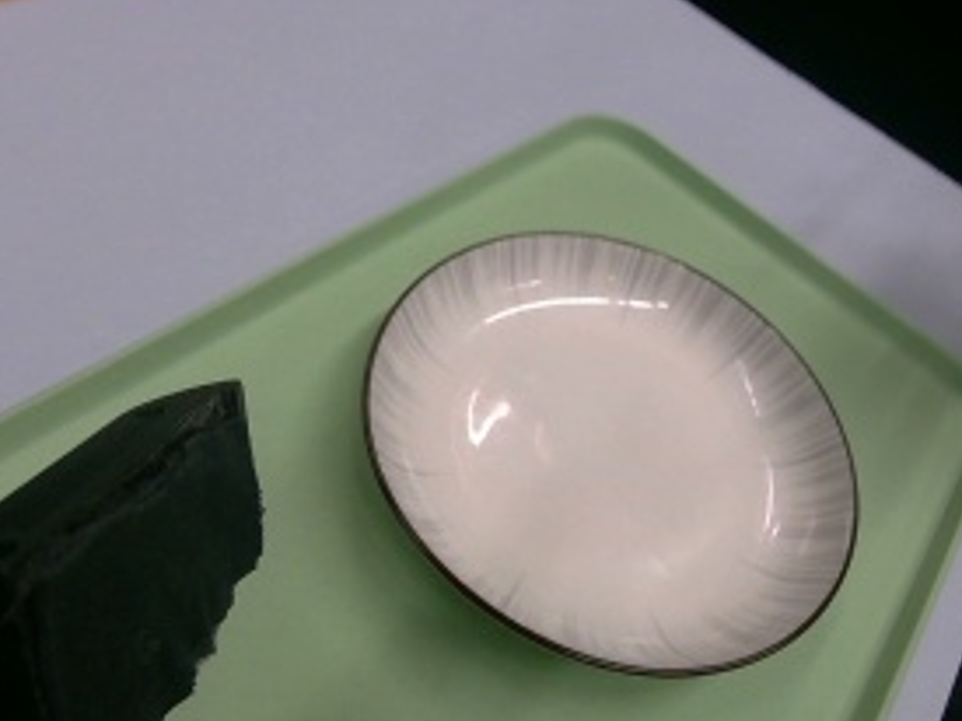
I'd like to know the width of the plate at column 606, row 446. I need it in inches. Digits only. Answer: 7.0
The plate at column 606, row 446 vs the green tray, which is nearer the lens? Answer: green tray
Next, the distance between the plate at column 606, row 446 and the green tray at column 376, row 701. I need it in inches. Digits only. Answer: 4.9
